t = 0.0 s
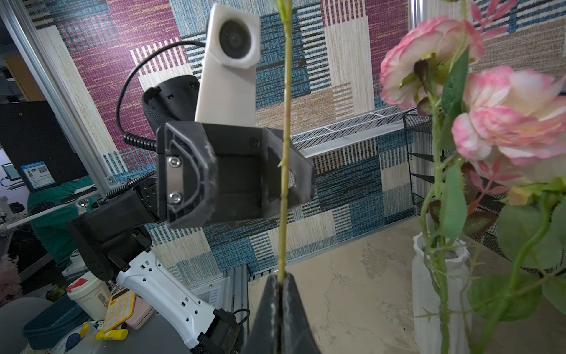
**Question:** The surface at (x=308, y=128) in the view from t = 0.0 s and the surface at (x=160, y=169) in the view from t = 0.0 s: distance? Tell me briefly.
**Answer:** approx 22.0 inches

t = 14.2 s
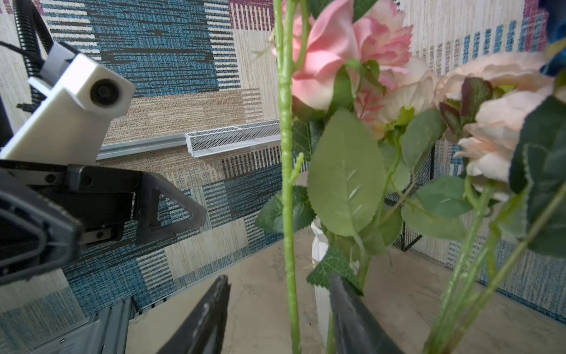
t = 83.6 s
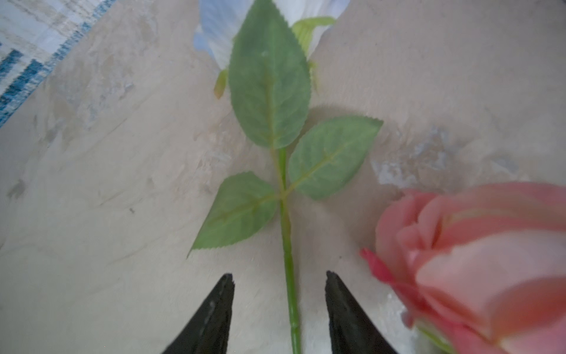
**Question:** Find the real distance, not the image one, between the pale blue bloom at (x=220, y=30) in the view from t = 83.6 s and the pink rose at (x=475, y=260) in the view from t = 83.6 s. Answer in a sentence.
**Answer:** I'd say 5.2 inches.

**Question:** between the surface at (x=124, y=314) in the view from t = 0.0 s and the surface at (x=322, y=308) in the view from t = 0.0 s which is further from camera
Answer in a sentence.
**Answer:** The surface at (x=124, y=314) in the view from t = 0.0 s is farther.

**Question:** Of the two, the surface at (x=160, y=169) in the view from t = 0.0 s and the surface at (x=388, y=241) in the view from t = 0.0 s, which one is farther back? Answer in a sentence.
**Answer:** The farther one is the surface at (x=388, y=241) in the view from t = 0.0 s.

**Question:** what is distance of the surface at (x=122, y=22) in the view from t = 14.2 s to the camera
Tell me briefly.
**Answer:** Approximately 18.1 inches.

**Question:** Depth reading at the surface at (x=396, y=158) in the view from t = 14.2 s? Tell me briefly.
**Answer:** Looks like 6.5 inches.

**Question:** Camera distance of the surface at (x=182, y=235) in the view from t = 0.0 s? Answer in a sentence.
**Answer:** I'd say 27.0 inches.

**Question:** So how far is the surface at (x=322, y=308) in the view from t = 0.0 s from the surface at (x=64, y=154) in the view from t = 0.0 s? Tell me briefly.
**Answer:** Straight line: 34.5 inches.

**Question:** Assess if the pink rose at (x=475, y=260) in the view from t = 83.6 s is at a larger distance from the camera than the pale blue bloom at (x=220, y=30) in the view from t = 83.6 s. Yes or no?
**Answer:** no

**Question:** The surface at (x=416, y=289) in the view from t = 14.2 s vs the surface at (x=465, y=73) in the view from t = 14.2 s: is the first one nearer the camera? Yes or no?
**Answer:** no

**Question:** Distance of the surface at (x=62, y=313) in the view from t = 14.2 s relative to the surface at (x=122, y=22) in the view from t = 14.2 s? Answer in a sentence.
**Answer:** That's roughly 26.8 inches.

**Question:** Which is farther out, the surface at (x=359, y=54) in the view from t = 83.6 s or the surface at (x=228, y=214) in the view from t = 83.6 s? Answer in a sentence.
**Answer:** That would be the surface at (x=359, y=54) in the view from t = 83.6 s.

